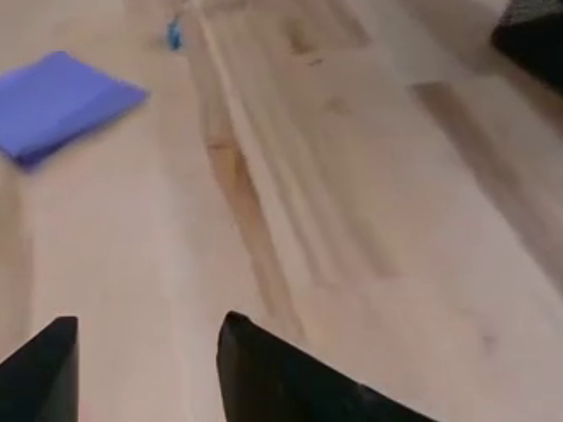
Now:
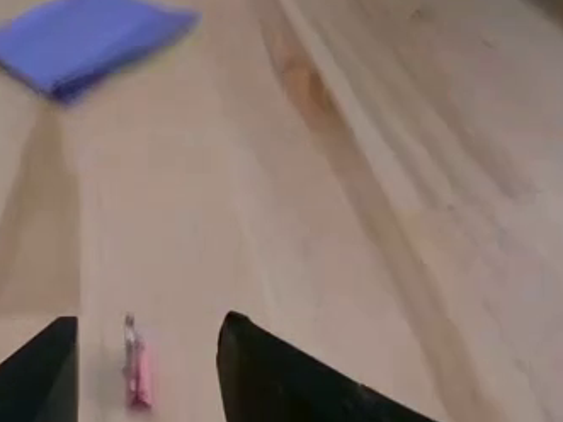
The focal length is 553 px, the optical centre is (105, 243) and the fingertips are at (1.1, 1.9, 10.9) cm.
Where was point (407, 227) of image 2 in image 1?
[297, 302]
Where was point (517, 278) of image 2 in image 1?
[376, 349]
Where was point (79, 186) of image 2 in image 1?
[33, 249]
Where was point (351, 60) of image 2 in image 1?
[271, 144]
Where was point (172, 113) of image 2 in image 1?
[117, 185]
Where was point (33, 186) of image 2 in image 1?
out of view
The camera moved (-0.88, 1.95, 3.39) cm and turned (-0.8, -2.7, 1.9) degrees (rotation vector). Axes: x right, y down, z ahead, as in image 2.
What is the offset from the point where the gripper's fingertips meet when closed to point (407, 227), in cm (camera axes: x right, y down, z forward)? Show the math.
Match in image 1: (297, 302)
Lens distortion: small
Corrected for the turn = (297, 302) rotated by (0.8, 2.7, -1.9) degrees = (328, 288)
Shift in x = 328 - 407 = -79 px
Pixels from centre = 328 - 105 = 223 px
Depth = (focal length * move right - pixels from centre * move ahead) / shift = (553 * (-0.88) - 223 * 3.39) / (-79) = (-486.64 - 755.97) / (-79) = -1242.61 / (-79) = 15.7 cm
Right of the camera = (x - centre x) * depth / focal length = (407 - 105) * 15.7 / 553 = 8.6 cm
Down from the camera = (y - centre y) * depth / focal length = (227 - 243) * 15.7 / 553 = -0.5 cm
Offset = (right, down, depth) - fingertips = (8.6, -0.5, 15.7) - (1.1, 1.9, 10.9) = (7.5, -2.4, 4.8) cm
Between the fingers? no
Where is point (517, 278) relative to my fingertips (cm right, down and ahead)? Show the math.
Match in image 1: (376, 349)
Lens distortion: small
Corrected for the turn = (376, 349) rotated by (0.8, 2.7, -1.9) degrees = (412, 334)
Shift in x = 412 - 517 = -105 px
Pixels from centre = 412 - 105 = 307 px
Depth = (focal length * move right - pixels from centre * move ahead) / shift = (553 * (-0.88) - 307 * 3.39) / (-105) = (-486.64 - 1040.73) / (-105) = -1527.37 / (-105) = 14.5 cm
Right of the camera = (x - centre x) * depth / focal length = (517 - 105) * 14.5 / 553 = 10.8 cm
Down from the camera = (y - centre y) * depth / focal length = (278 - 243) * 14.5 / 553 = 0.9 cm
Offset = (right, down, depth) - fingertips = (10.8, 0.9, 14.5) - (1.1, 1.9, 10.9) = (9.7, -1.0, 3.6) cm
Between the fingers? no
